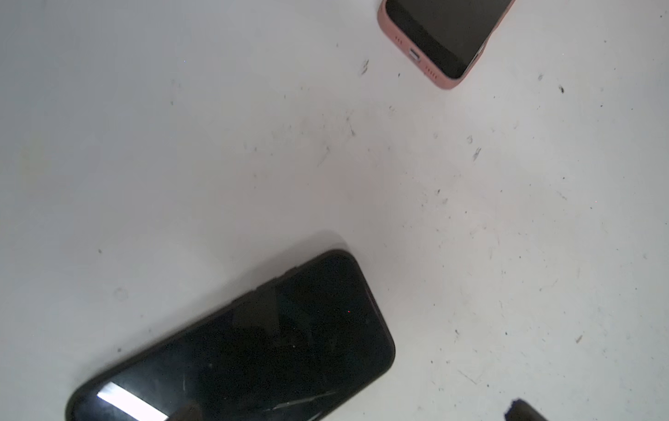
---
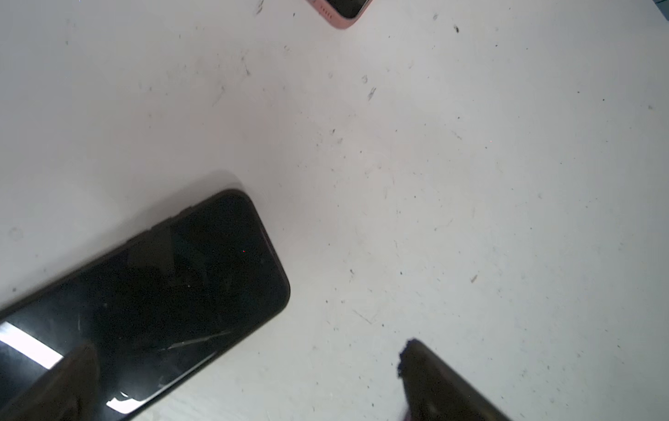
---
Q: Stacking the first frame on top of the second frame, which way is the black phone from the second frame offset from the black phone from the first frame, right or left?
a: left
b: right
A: a
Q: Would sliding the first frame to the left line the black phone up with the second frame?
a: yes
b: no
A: a
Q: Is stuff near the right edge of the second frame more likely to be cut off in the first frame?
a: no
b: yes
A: b
